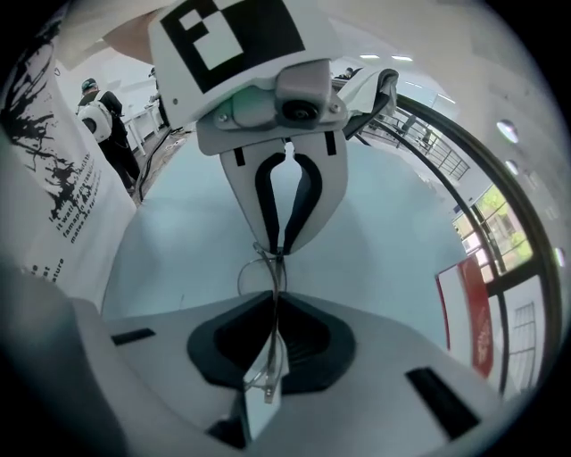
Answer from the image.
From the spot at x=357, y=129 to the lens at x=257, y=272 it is 29 in.
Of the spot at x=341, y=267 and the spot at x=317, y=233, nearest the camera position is the spot at x=317, y=233.
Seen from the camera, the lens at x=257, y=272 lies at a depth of 6 in.
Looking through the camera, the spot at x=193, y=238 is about 6 in away.
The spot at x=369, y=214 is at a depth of 8 in.
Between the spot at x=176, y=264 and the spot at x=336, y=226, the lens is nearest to the spot at x=176, y=264.
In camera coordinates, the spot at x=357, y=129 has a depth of 20 in.
